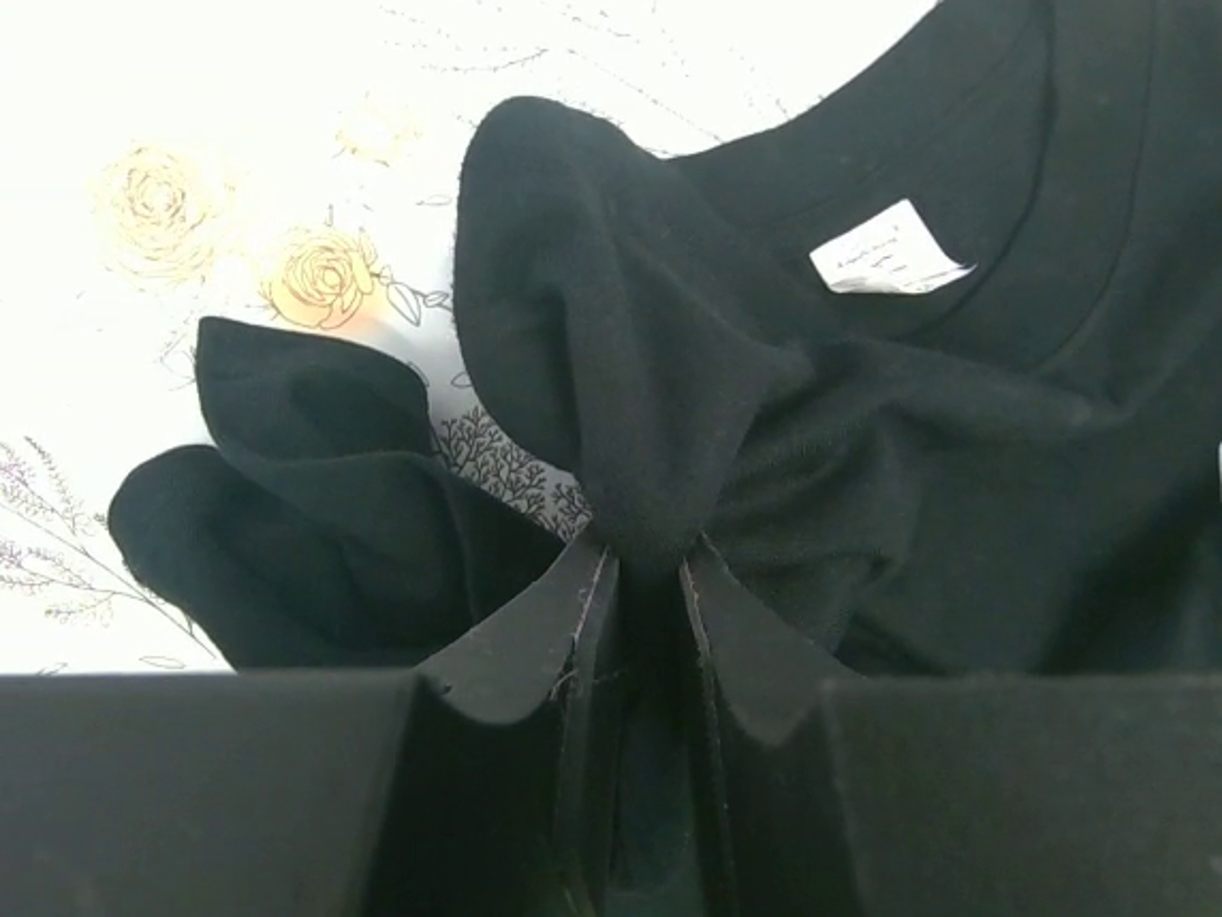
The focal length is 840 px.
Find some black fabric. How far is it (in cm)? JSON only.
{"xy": [319, 544], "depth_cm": 17.2}
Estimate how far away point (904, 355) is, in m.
0.195
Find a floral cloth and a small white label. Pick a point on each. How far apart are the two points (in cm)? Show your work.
Floral cloth: at (238, 101), depth ≈ 20.5 cm
Small white label: at (889, 255), depth ≈ 21.5 cm
Offset across the image ≈ 16.7 cm
Depth offset = 21.5 - 20.5 = 1.0 cm
Total distance = √(offset across the image² + depth offset²) = √(16.7² + 1.0²) = 16.7 cm
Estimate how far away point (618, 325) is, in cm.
14.5
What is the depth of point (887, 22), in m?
0.216
